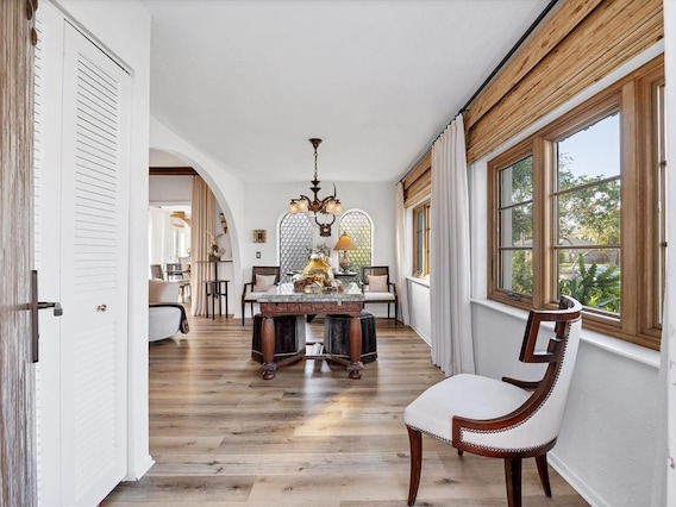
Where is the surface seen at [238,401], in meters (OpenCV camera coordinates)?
(-0.81, 1.22, 2.79)

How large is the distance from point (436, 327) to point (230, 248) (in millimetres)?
4755

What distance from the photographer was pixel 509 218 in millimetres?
2760

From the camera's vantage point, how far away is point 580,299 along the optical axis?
196 centimetres

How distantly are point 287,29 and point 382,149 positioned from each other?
257 centimetres

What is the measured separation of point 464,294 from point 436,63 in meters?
1.83

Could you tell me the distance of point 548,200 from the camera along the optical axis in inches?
85.9

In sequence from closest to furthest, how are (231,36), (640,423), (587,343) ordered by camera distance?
(640,423)
(587,343)
(231,36)

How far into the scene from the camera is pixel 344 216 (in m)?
6.65

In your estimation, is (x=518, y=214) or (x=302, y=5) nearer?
(x=302, y=5)

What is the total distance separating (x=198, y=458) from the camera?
6.60ft

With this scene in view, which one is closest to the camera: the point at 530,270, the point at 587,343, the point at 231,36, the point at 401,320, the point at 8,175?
the point at 8,175

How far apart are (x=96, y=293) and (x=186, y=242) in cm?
1291

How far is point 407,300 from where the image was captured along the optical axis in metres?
5.85

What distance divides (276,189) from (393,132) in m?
3.34

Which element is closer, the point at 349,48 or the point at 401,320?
the point at 349,48

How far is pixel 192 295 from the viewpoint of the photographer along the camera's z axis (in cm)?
682

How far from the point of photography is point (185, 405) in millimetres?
2731

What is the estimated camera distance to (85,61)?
4.78ft

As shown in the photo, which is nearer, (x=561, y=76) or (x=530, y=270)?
(x=561, y=76)

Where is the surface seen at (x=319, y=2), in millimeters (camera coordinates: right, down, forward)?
(-97, -1334, 1801)

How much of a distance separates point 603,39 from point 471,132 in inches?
56.8

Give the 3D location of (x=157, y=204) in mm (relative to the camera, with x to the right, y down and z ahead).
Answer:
(-3714, -1021, 7010)
